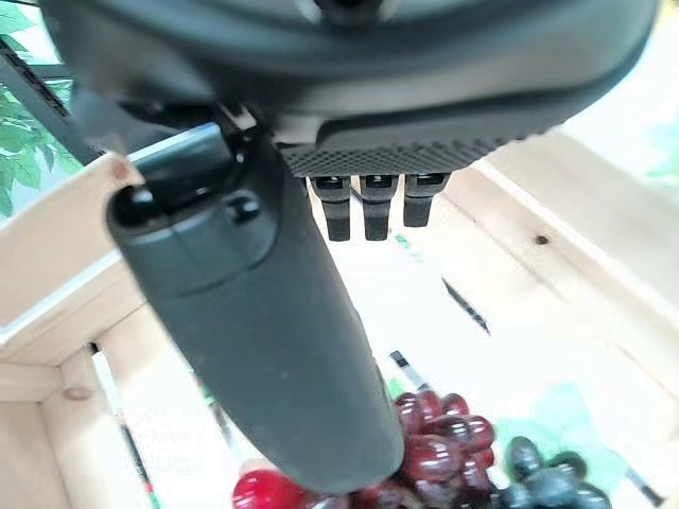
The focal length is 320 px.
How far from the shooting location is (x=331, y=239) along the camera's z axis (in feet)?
0.546

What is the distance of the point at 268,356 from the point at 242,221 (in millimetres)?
27

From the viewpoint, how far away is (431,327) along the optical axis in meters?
0.228

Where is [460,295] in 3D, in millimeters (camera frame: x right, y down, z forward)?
(90, 20, 230)

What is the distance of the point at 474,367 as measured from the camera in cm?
21.2

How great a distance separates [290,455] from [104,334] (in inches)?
10.70

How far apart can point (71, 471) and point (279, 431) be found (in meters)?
0.273

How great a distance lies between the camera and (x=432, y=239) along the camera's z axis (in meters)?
0.246

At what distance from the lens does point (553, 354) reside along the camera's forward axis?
0.668 ft

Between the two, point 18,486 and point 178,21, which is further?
point 18,486

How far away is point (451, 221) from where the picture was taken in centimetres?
24.3

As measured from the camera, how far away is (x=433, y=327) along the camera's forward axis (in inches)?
8.97

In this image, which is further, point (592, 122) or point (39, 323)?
point (39, 323)

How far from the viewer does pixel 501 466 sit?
0.187 metres

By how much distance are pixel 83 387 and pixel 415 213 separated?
297 mm

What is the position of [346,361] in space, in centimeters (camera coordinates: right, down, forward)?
(0.2, 2.1, 7.0)

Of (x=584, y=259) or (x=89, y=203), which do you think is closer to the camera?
(x=584, y=259)

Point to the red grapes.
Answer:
(430,446)
